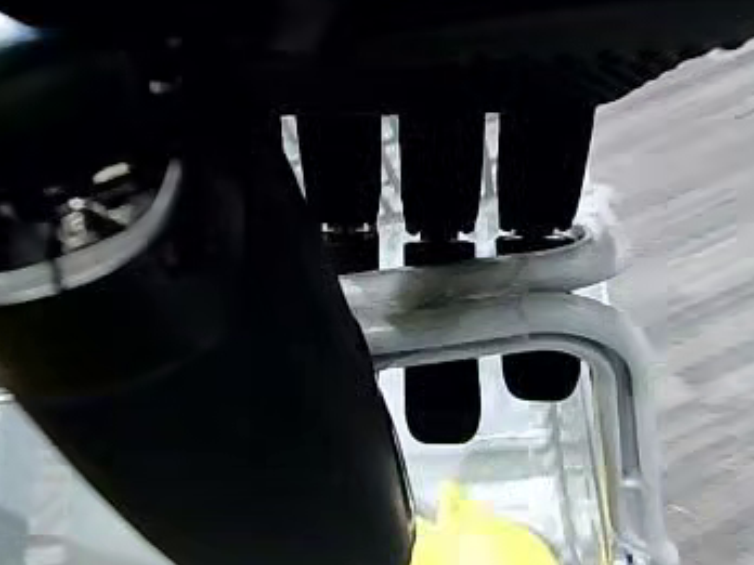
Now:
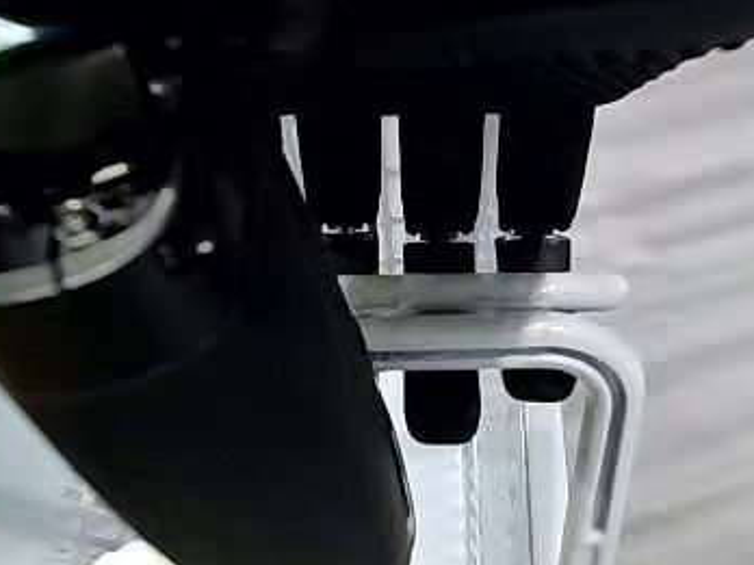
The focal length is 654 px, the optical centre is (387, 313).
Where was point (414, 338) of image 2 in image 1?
moved
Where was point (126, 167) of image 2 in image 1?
on the gripper
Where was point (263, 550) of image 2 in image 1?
on the gripper
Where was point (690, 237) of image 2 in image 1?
[671, 336]
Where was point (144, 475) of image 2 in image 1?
on the gripper
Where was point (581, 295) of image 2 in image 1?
moved
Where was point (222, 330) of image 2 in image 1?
on the gripper
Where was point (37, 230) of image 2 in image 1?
on the gripper
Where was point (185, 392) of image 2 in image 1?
on the gripper
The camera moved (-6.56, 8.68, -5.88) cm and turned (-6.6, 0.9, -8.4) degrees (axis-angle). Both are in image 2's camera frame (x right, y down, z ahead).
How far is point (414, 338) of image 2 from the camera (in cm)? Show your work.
Match in image 1: it moved, so can't triangulate
Depth ≈ 9.9 cm
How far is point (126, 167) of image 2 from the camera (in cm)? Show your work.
Match in image 1: it moves with the camera, so can't triangulate
Depth ≈ 5.8 cm
